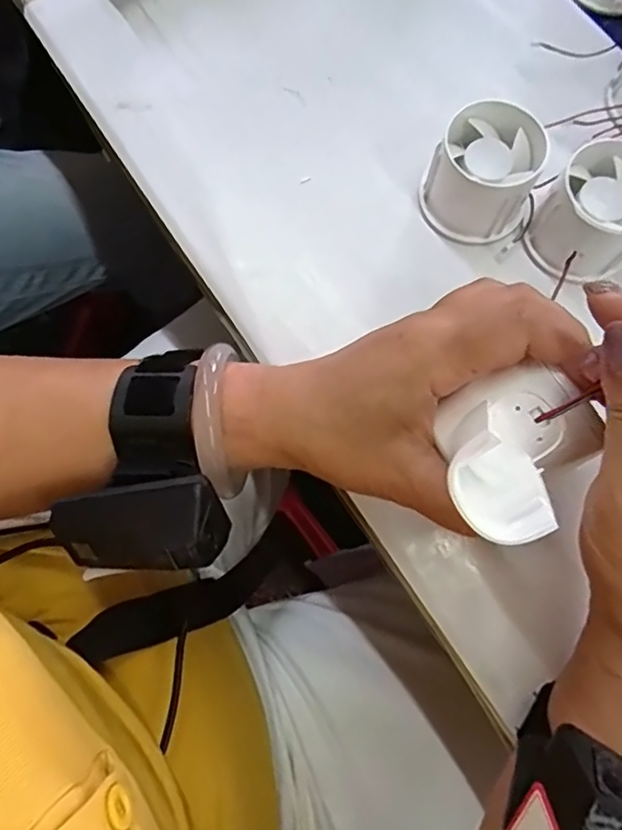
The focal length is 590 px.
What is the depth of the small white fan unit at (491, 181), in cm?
30.6
